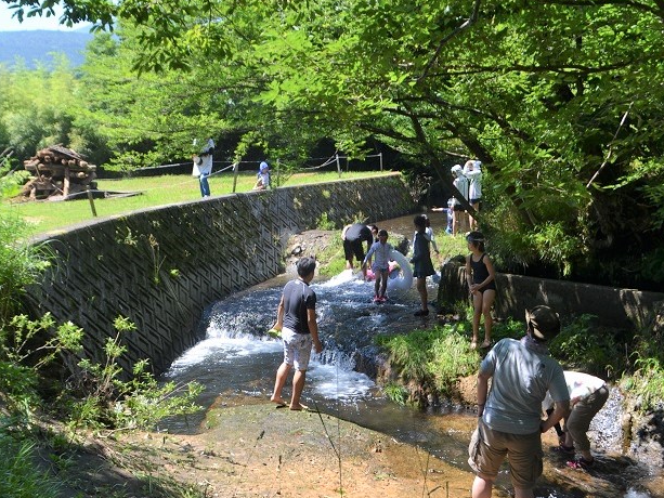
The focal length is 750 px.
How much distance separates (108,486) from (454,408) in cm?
480

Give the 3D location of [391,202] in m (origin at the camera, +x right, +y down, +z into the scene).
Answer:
(2.03, -1.59, 26.37)

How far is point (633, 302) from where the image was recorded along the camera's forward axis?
8.80m

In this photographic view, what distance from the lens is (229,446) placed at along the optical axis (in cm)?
708

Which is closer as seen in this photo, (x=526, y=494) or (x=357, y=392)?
(x=526, y=494)

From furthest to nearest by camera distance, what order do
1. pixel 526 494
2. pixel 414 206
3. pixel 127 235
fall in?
pixel 414 206
pixel 127 235
pixel 526 494

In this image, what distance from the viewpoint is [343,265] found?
637 inches

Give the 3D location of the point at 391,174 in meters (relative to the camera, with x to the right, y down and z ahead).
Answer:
(2.13, -2.69, 27.65)

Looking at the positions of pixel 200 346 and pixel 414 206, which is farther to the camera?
pixel 414 206

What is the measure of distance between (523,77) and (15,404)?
227 inches

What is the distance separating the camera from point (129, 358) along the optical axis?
10.1 metres

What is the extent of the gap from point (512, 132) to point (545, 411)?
3592mm

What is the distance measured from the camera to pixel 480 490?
5.56 m

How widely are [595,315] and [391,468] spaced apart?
11.8 feet

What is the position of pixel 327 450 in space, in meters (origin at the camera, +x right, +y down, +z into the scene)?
(-0.05, 1.90, 7.01)

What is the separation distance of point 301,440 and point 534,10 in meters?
4.33

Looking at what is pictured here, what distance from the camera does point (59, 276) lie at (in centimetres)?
881

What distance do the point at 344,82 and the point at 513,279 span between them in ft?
14.4

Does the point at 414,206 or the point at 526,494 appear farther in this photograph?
the point at 414,206

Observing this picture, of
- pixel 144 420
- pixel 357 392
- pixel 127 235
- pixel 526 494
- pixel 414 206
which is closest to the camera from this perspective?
pixel 526 494

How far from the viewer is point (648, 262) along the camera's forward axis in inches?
366

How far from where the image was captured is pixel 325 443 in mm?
7187

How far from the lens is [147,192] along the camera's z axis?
68.7 feet
